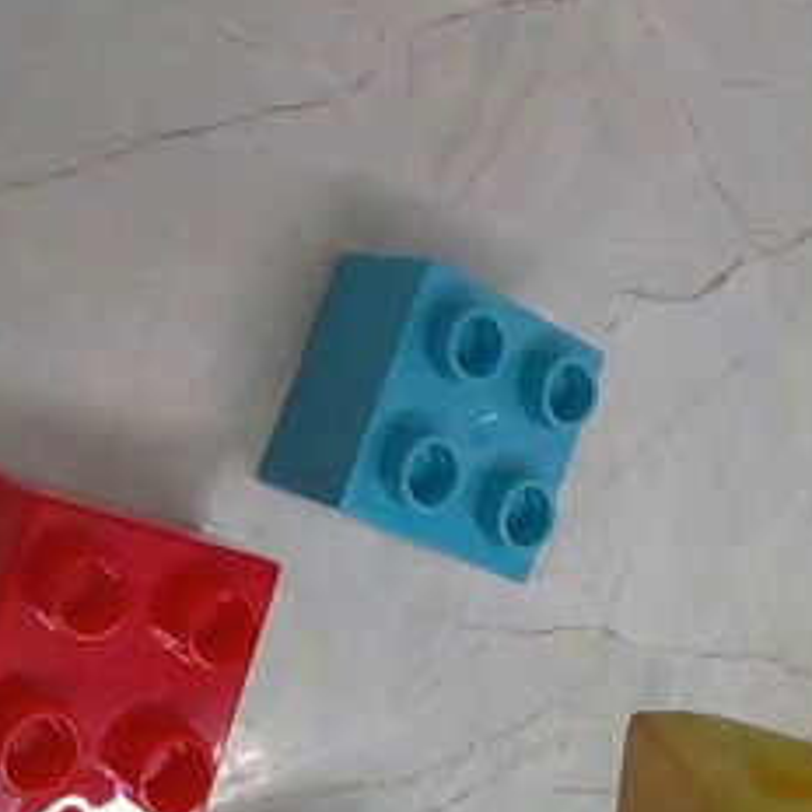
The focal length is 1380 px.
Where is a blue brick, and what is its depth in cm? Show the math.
Pixel: (432, 414)
Edge pixels: (307, 355), (571, 458)
Size in the image = √((571 − 307)² + (458 − 355)²) = 283 px
Actual size ≈ 3.6 cm
Depth = focal length × actual size ÷ size in the image = 1380 × 3.6 ÷ 283 = 17.6 cm
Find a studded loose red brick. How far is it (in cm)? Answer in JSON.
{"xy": [85, 705], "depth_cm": 14.2}
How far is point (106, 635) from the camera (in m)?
0.139
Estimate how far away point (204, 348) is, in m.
0.169
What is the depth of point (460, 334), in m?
0.166
